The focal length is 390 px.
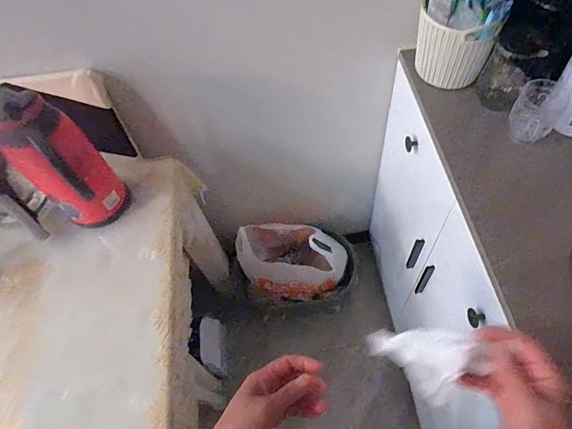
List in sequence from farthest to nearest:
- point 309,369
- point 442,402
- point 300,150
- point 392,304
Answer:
point 300,150 > point 392,304 > point 309,369 > point 442,402

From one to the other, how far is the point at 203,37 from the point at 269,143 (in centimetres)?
41.4

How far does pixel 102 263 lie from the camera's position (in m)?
0.883

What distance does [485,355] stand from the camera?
335 mm

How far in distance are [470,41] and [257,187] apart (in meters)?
0.879

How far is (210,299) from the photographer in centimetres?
139.3

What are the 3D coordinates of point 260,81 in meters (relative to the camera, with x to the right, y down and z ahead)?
(-0.071, -0.400, 1.219)

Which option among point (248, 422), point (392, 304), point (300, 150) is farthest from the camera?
point (300, 150)

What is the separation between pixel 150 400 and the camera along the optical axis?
2.252 feet

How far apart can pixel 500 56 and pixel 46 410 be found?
1019 mm

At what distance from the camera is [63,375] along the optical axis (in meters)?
0.734

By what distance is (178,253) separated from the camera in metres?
0.886

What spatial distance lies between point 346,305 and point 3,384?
1026 mm

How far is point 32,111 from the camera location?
2.314ft

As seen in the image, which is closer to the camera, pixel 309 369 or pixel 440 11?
pixel 309 369

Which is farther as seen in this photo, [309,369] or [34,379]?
[34,379]

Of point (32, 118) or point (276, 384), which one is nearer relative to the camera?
point (276, 384)

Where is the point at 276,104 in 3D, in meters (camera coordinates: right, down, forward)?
(-0.026, -0.356, 1.301)

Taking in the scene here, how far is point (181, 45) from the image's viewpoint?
39.78 inches

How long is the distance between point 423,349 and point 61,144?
678 millimetres

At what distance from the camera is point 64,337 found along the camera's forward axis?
78.7cm

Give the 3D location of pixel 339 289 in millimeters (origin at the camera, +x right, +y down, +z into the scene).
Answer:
(204, 286, 1444)

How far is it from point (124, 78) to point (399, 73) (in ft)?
2.081
